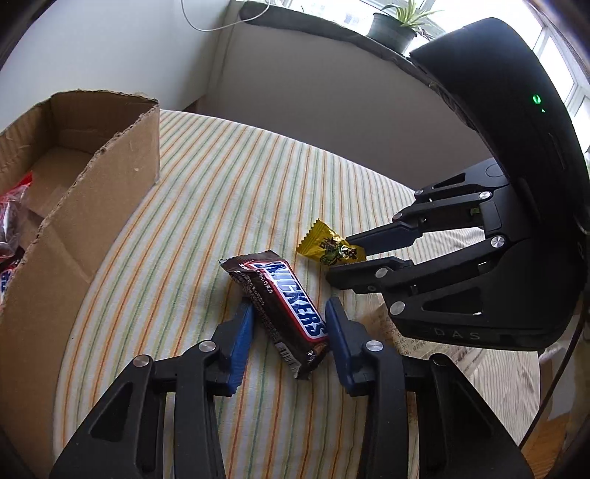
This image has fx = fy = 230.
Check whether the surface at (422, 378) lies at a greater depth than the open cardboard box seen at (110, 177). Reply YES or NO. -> NO
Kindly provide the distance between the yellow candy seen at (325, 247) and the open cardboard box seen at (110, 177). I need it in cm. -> About 13.8 cm.
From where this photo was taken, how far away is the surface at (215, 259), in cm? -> Approximately 13.1 cm.
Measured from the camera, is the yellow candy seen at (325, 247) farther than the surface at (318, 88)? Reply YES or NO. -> NO
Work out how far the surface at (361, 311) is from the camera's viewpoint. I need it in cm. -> It's 14.3 cm away.
